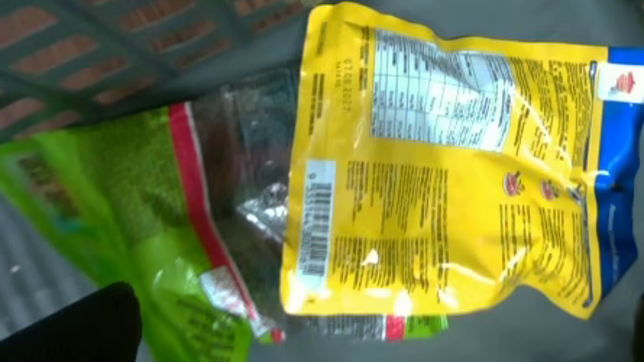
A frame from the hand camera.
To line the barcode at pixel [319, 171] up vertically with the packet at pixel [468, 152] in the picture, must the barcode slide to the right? Yes.
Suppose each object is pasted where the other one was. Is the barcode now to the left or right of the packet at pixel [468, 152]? Right.
